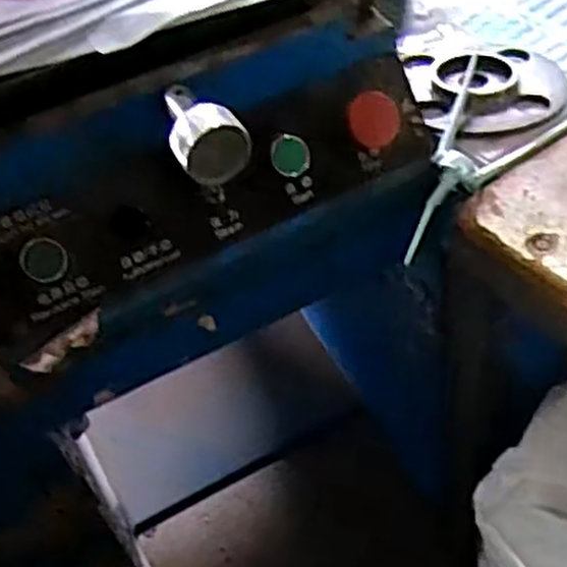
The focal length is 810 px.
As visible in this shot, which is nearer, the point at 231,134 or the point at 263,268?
the point at 231,134

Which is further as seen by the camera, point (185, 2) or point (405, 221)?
point (405, 221)

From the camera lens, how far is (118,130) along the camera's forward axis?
1.800 ft

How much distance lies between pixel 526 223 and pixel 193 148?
0.239 m

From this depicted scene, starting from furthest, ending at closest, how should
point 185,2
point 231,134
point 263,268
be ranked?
1. point 263,268
2. point 185,2
3. point 231,134

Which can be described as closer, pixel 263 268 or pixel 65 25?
pixel 65 25

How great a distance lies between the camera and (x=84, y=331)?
0.547m

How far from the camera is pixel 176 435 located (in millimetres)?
1115

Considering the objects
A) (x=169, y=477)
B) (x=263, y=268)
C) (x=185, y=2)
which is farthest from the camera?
(x=169, y=477)

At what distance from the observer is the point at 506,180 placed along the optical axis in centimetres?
60.4

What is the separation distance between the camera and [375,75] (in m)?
0.603

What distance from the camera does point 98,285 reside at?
545mm

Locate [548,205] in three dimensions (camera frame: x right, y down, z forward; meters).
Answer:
(0.192, -0.057, 0.581)

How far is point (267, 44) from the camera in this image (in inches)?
22.94

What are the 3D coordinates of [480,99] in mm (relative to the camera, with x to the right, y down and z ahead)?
(160, -148, 656)

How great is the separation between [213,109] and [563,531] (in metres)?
0.382

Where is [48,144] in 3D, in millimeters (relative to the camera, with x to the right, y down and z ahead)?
(-152, -90, 539)

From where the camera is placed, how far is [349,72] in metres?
0.595

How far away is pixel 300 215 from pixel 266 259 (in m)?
0.043

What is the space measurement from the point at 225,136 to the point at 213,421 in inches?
27.57

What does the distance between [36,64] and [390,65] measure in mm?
250

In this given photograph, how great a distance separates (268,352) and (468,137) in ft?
1.960

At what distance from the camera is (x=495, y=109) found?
2.136 feet
